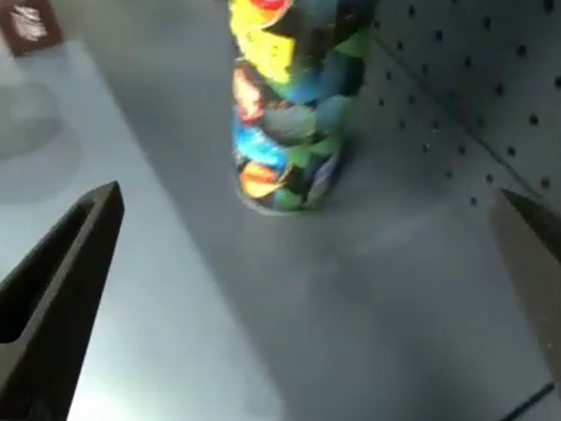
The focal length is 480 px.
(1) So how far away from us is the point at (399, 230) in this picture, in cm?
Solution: The point at (399, 230) sits about 26.6 cm away.
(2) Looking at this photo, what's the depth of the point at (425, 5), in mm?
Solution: Around 286 mm.
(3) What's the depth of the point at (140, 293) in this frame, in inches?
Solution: 9.7 in, roughly.
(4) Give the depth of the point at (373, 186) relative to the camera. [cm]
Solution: Depth: 28.3 cm.
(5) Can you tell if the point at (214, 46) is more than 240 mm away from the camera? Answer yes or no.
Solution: Yes
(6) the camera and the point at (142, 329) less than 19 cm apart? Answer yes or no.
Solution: No
